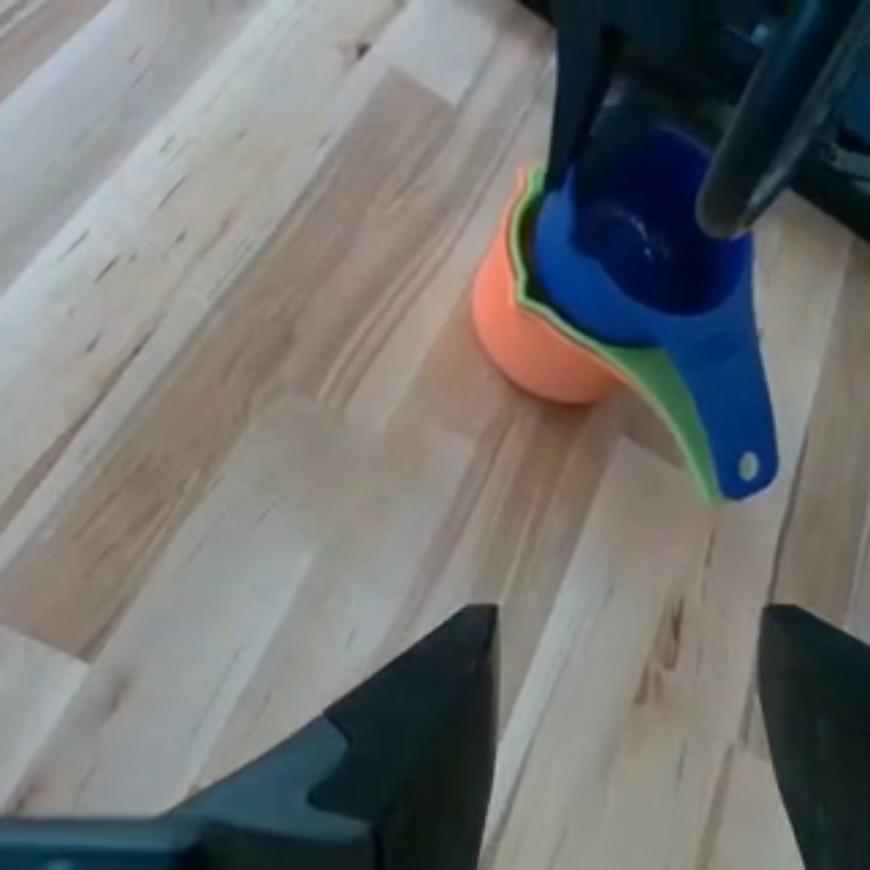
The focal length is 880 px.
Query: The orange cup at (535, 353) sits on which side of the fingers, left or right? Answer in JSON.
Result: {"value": "left"}
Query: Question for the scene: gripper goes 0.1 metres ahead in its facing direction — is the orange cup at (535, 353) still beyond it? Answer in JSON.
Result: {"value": true}
